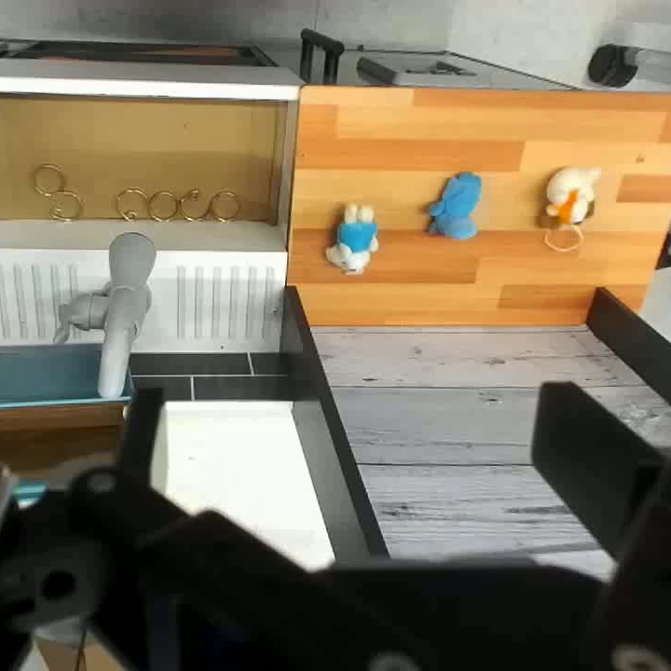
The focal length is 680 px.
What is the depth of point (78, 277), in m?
0.701
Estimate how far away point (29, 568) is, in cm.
9.4
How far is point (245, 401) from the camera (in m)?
0.668
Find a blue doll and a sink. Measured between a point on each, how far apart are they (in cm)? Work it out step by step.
Blue doll: pixel (455, 207), depth ≈ 67.4 cm
Sink: pixel (131, 135), depth ≈ 71.3 cm
Difference in the image plane ≈ 33.5 cm
Depth difference = 71.3 − 67.4 = 3.9 cm
Total distance = √(difference in the image plane² + depth difference²) = √(33.5² + 3.9²) = 33.7 cm
